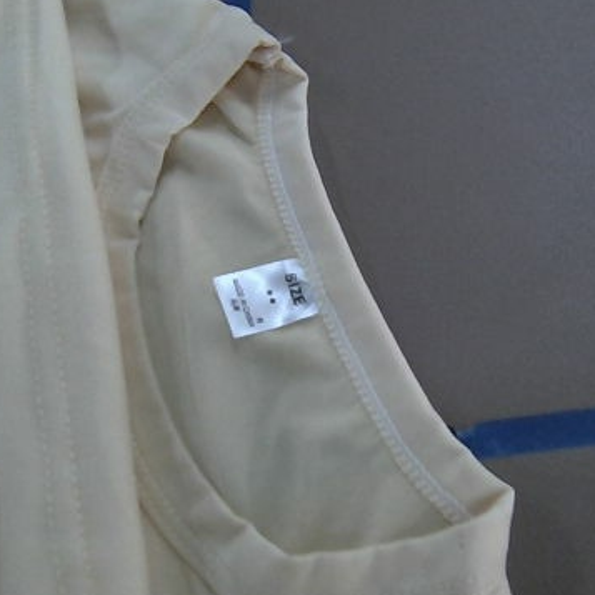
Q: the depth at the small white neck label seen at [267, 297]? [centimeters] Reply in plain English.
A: I'd estimate 22.2 centimetres.
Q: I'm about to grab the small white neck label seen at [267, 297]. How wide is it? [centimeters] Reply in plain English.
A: I'd say 2.5 centimetres.
